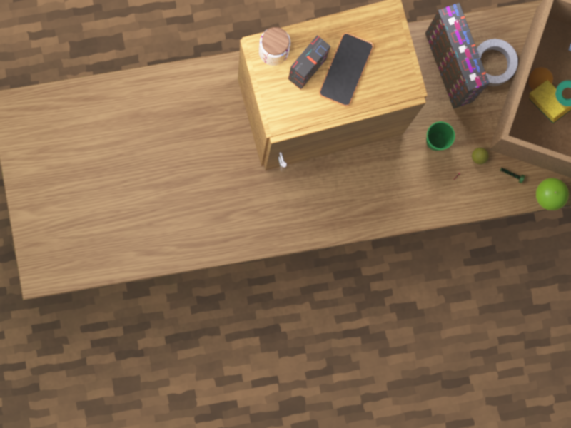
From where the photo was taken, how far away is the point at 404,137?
16.219ft

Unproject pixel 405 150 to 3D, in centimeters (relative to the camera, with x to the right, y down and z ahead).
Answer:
(29.9, -15.8, 494.1)

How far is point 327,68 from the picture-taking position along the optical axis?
14.377 ft

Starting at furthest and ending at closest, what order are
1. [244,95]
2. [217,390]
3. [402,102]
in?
[217,390], [244,95], [402,102]

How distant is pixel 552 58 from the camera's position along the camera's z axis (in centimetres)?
497.1

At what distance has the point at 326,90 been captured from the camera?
14.335 feet

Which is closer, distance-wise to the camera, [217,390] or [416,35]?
[416,35]

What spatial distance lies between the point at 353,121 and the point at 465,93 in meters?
0.43

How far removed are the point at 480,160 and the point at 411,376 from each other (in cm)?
85.7

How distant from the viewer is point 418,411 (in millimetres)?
5510

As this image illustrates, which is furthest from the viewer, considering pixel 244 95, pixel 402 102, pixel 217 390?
pixel 217 390

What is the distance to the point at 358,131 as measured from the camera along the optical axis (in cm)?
460.0

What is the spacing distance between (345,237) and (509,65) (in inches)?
23.39

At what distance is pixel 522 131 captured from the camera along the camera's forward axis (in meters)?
4.95

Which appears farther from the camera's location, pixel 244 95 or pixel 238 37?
pixel 238 37

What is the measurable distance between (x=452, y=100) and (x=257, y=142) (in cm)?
50.9

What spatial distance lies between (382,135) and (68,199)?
79.5 centimetres

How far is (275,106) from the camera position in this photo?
14.340 ft

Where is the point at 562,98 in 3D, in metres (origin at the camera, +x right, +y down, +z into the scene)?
(0.678, -0.282, 4.826)

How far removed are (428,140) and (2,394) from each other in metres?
1.47

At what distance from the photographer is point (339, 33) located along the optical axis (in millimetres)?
4390

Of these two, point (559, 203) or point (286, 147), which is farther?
point (559, 203)

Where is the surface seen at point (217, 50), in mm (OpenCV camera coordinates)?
(-193, -463, 5580)
